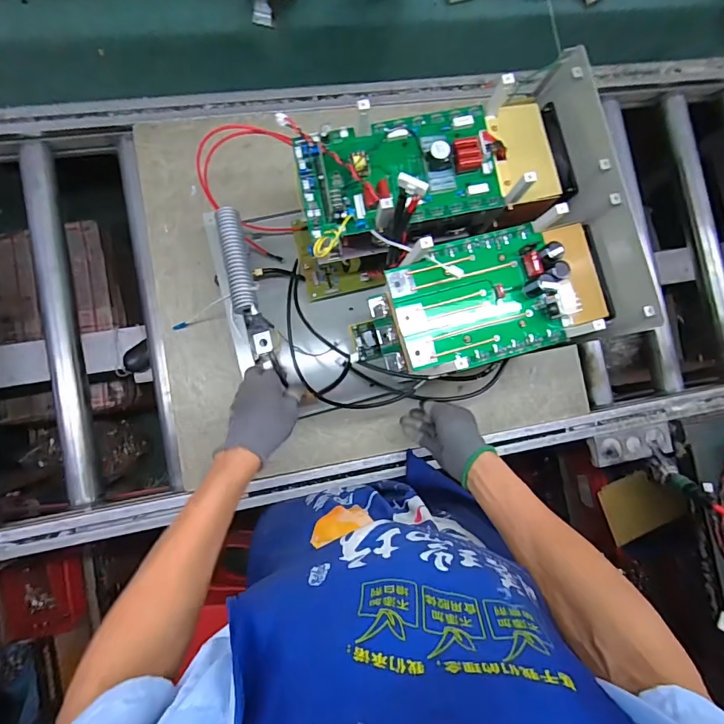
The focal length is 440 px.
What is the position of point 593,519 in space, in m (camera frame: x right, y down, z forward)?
(0.581, 0.396, 1.113)

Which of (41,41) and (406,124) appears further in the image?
(41,41)

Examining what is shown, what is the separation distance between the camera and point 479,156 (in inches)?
20.24

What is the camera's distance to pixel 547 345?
20.17 inches

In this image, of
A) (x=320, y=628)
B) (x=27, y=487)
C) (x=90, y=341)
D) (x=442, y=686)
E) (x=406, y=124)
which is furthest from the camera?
(x=27, y=487)

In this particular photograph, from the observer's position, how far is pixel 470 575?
332mm

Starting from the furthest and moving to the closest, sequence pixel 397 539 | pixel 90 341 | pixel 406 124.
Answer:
pixel 90 341
pixel 406 124
pixel 397 539

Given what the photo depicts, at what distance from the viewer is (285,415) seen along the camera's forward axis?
54.1 centimetres

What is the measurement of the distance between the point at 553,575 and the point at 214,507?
0.340 metres

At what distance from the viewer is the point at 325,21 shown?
2.455 feet

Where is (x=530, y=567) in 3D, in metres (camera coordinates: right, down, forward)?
(0.172, 0.208, 0.450)

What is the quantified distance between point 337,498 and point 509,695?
1.157 ft

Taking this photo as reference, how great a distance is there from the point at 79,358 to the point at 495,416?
2.266 ft

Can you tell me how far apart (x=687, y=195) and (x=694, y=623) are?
0.962m

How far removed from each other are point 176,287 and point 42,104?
1.136ft

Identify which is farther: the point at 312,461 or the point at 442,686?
the point at 312,461

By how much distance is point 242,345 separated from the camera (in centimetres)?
63.0

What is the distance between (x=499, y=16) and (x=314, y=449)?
84.6 cm

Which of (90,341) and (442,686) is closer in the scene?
(442,686)

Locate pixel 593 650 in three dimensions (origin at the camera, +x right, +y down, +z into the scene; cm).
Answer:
(19.8, 24.6, 37.8)

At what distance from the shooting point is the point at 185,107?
0.728 m

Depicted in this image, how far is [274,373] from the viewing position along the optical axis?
0.569 metres

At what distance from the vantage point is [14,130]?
69.4 cm
